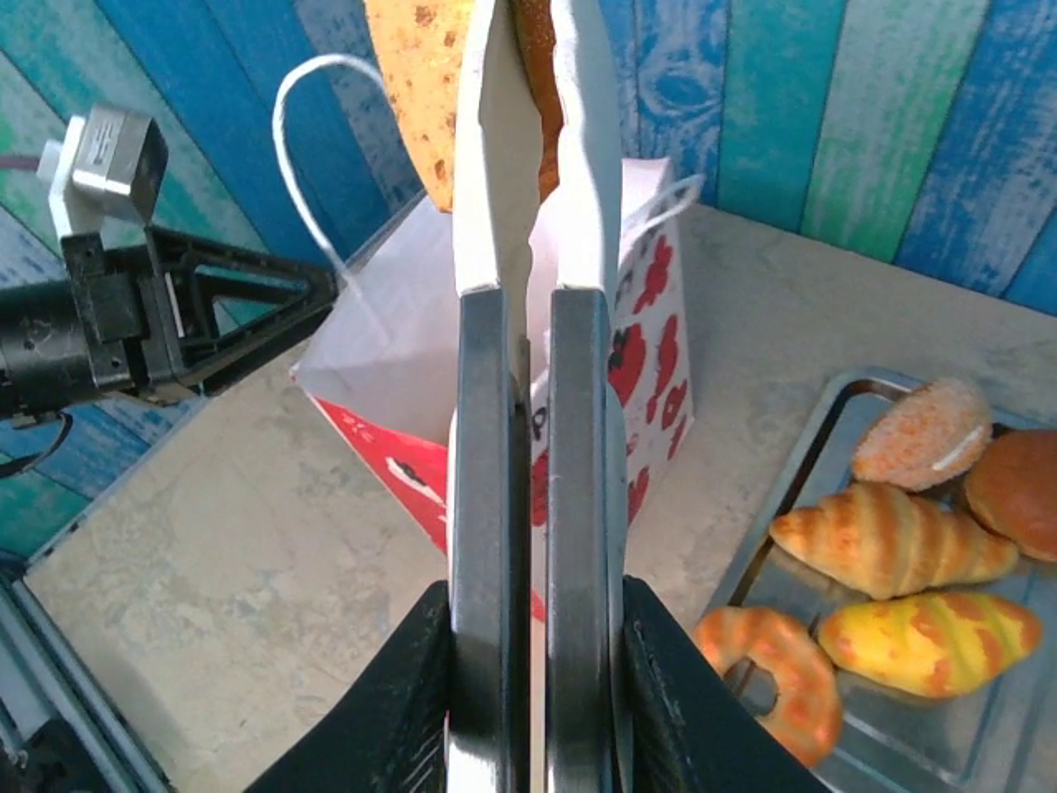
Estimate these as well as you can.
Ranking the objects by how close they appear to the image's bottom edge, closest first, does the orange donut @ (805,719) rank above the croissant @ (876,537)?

yes

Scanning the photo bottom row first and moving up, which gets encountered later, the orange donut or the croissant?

the croissant

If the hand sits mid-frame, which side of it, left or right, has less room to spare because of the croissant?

right

